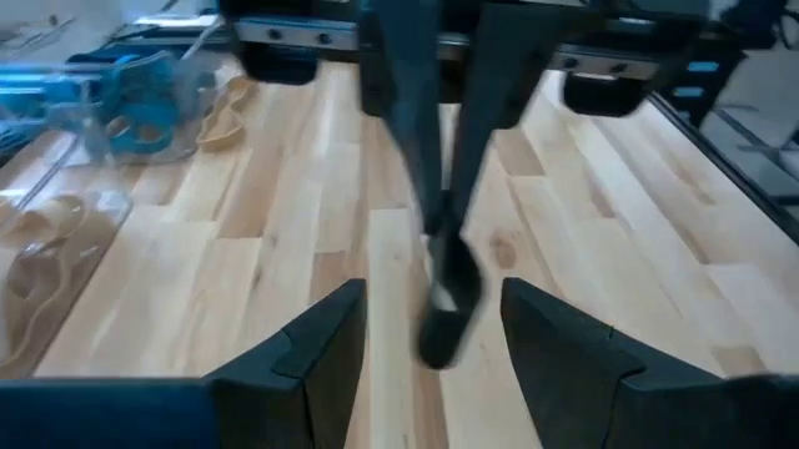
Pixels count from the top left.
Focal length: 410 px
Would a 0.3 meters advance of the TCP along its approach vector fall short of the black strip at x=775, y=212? No.
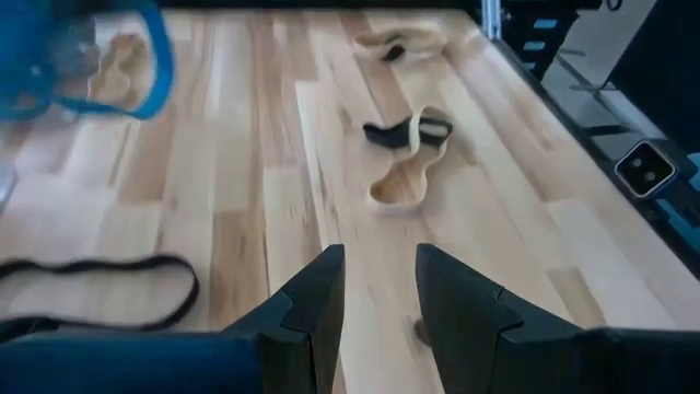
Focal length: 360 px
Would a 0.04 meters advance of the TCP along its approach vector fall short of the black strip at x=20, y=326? Yes.
